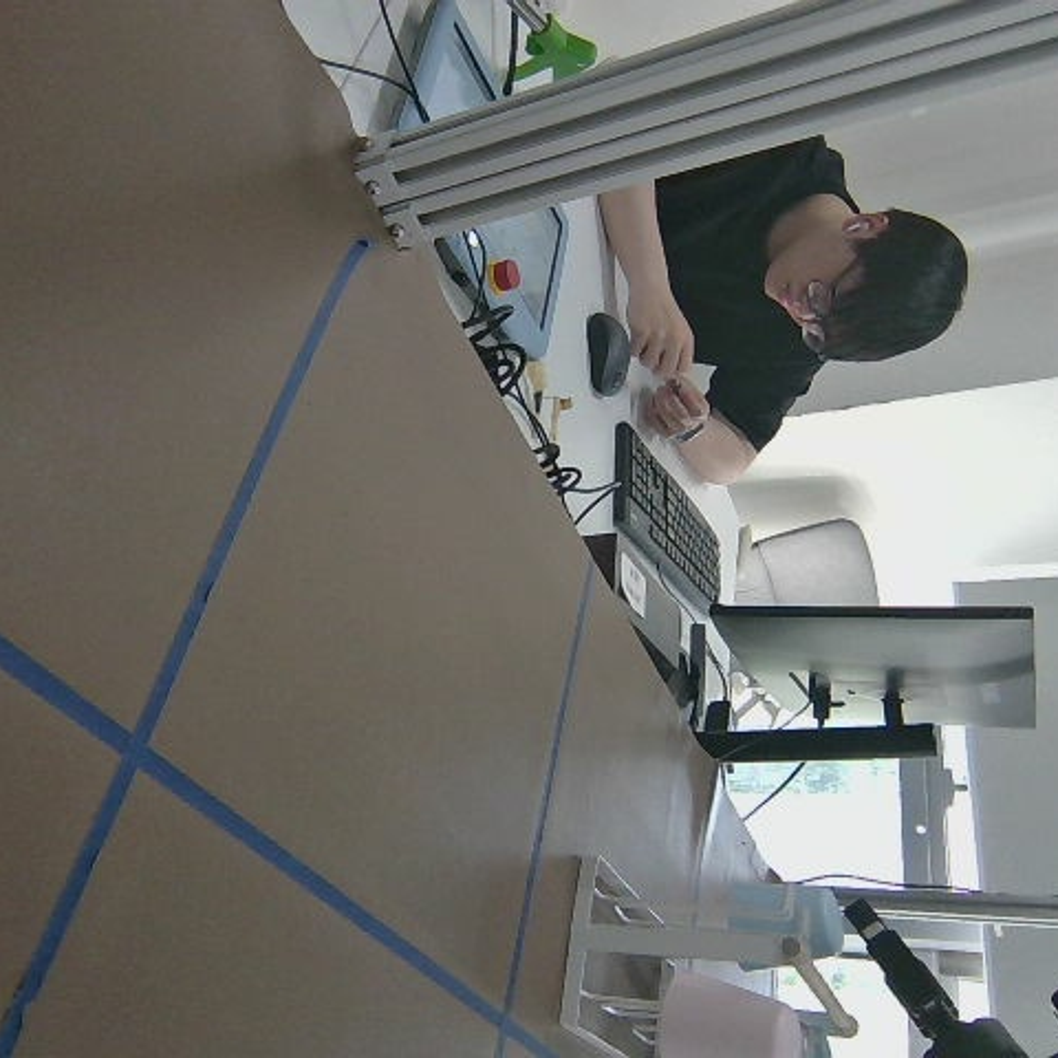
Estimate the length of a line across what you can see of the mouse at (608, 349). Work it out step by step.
Real span ~ 9.8 cm
Endpoints: (608, 316), (608, 395)
Apparent span = 395 - 316 = 79 px
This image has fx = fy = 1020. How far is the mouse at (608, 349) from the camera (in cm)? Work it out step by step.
Distance = focal length * real span / apparent span = 1020 * 9.8 / 79 = 126.5 cm
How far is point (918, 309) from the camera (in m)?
1.371
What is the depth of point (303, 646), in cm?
53.8
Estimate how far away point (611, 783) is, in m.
0.913
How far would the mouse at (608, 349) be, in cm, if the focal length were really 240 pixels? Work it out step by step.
Distance = focal length * real span / apparent span = 240 * 9.8 / 79 = 29.8 cm
